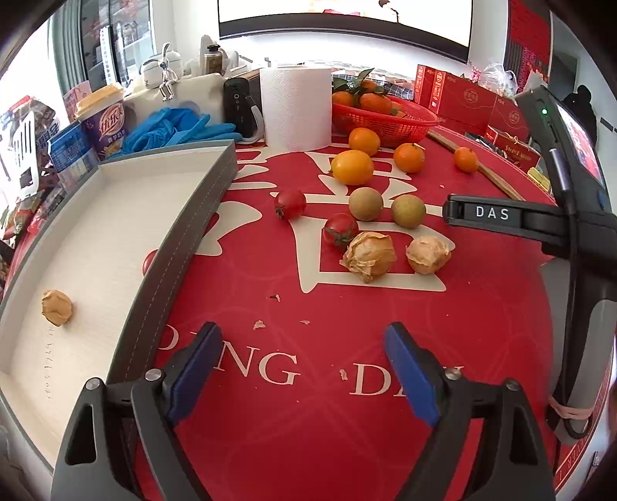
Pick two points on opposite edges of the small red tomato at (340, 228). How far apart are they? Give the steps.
Actual size ≈ 2.2 cm
Edge pixels: (329, 243), (351, 216)
Size in pixels = √((351 - 329)² + (243 - 216)²) = 35 px
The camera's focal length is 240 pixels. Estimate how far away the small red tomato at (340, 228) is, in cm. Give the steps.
Distance = focal length × actual size / size in pixels = 240 × 2.2 / 35 = 15.1 cm
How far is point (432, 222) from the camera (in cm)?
17.7
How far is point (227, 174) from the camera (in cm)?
19.3
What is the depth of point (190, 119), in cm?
24.2
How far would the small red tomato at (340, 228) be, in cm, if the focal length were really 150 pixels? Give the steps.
Distance = focal length × actual size / size in pixels = 150 × 2.2 / 35 = 9.4 cm
